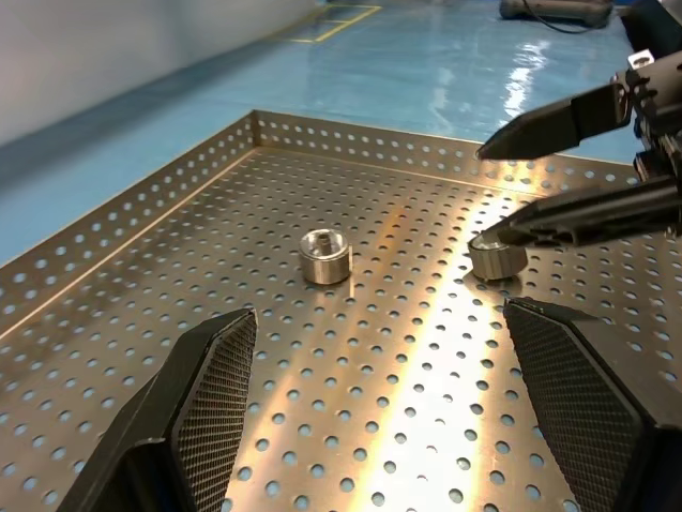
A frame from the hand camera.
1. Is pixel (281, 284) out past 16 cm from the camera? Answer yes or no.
yes
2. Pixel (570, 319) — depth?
8 cm
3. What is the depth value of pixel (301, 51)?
73 cm
